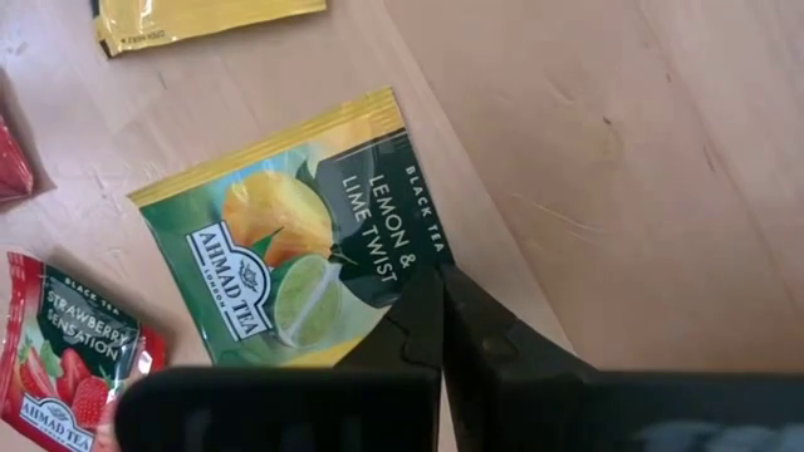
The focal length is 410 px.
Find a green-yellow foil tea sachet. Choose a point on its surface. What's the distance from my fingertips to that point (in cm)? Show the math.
Where the fingertips would meet: pixel (439, 293), depth: about 10.9 cm
Green-yellow foil tea sachet: pixel (294, 225), depth: about 10.8 cm
Forward = object depth - fingertip depth = 10.8 - 10.9 = -0.1 cm
Right of the fingertips: about -3.8 cm
Down from the fingertips: about -1.8 cm
Straight-line distance = sqrt(forward^2 + right^2 + down^2) = sqrt((-0.1)^2 + (-3.8)^2 + (-1.8)^2) = 4.2 cm
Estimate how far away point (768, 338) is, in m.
0.092
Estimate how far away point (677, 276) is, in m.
0.095
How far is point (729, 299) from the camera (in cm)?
9.3
